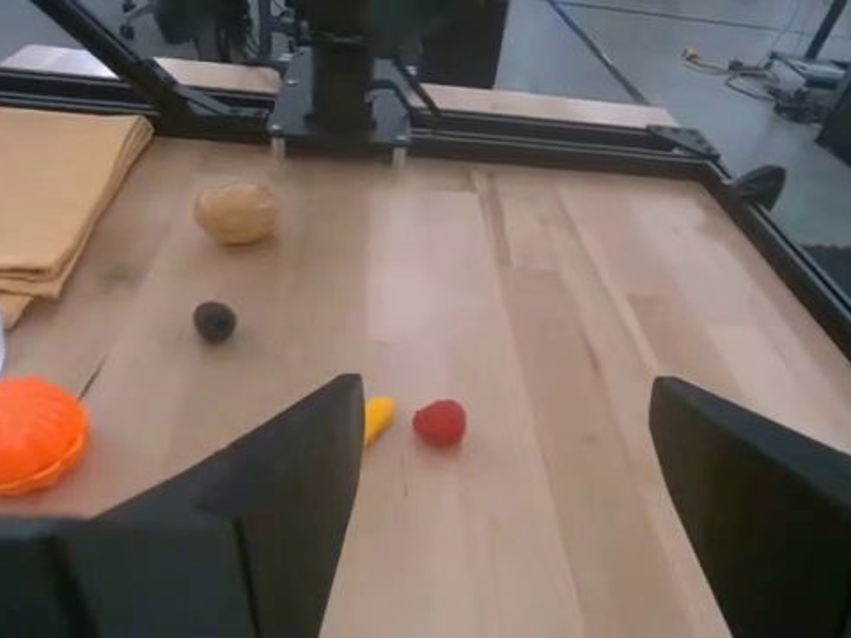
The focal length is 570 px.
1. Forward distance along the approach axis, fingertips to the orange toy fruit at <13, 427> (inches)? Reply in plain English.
In the gripper's forward direction, the gap from the tips to the orange toy fruit at <13, 427> measures 4.3 inches.
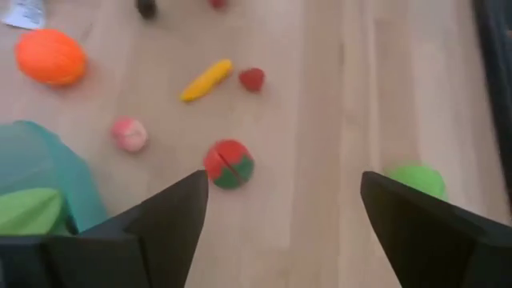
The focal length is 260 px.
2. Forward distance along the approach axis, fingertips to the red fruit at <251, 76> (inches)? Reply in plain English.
In the gripper's forward direction, the gap from the tips to the red fruit at <251, 76> measures 7.0 inches.
